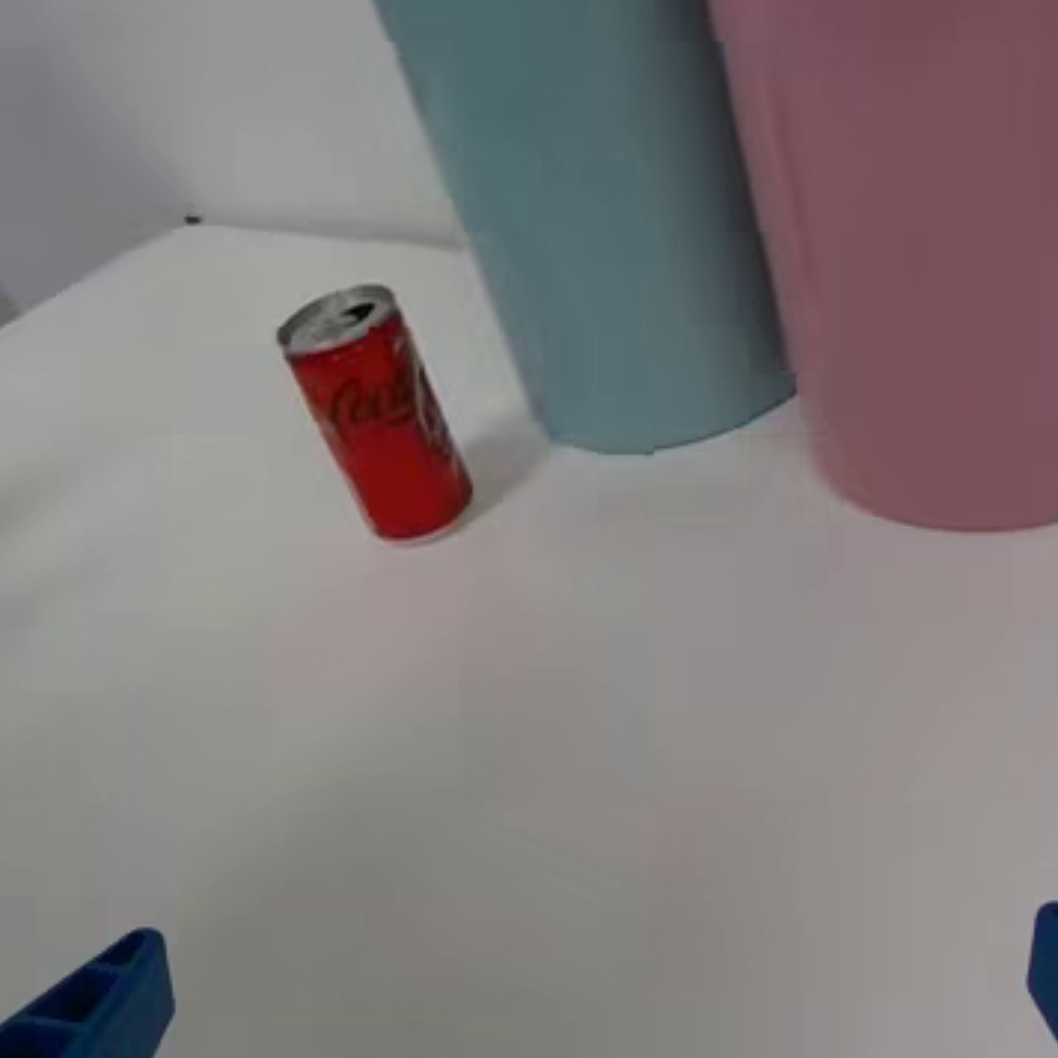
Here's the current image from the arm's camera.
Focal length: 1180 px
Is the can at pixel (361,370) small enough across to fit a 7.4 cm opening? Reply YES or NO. YES.
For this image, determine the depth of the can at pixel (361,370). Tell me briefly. Estimated at 46.9 cm.
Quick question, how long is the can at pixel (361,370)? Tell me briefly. 11.0 cm, roughly.
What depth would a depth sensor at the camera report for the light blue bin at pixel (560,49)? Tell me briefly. Looks like 41.5 cm.
